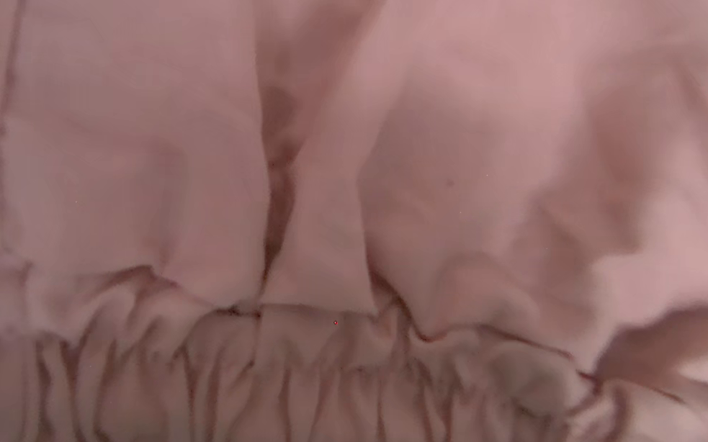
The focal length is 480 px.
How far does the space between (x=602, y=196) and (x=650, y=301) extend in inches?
1.06

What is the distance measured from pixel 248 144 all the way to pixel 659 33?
0.09 m

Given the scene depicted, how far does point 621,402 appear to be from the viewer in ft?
0.38

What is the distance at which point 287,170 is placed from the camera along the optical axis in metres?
0.11

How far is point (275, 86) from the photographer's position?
10.4 centimetres

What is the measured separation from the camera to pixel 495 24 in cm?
10.4

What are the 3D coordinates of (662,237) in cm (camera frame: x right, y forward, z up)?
(7.0, 11.2, -0.3)

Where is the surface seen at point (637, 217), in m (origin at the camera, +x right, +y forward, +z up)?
(0.063, 0.111, 0.001)

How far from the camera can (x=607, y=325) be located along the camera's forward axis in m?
0.12

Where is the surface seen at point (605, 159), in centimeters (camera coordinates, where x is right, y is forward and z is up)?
(5.7, 11.3, 1.3)

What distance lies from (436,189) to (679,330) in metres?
0.07

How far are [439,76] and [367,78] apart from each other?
0.053ft

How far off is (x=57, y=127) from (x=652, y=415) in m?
0.14

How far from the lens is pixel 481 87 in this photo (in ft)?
0.35

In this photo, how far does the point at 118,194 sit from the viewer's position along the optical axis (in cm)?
9.9

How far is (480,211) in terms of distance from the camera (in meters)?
0.11

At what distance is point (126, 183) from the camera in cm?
9.9
